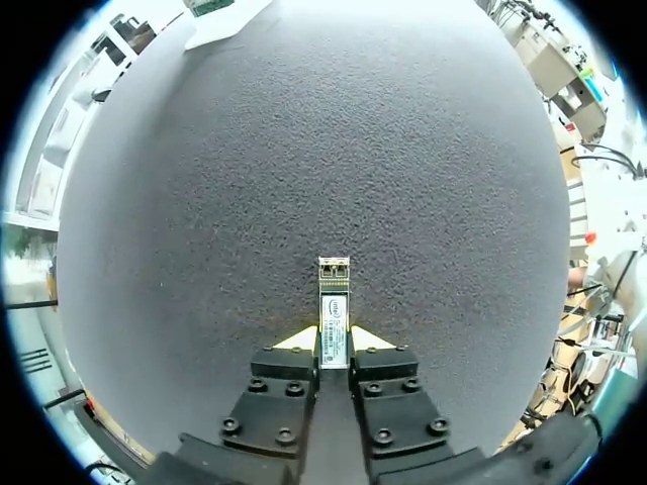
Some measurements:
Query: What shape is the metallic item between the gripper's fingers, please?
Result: Long, narrow and rectangular
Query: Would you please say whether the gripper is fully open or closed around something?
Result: Closed around an object
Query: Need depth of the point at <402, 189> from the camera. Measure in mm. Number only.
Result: 106
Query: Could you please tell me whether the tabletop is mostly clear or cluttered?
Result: The tabletop is mostly clear.
